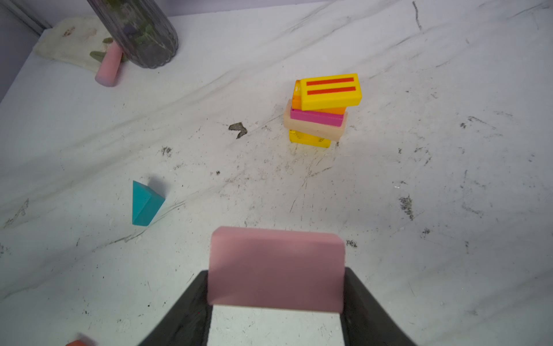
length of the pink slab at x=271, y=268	5.8 cm
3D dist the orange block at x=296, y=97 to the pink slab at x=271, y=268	17.5 cm
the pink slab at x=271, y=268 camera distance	8.4 cm
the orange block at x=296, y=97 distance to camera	21.5 cm
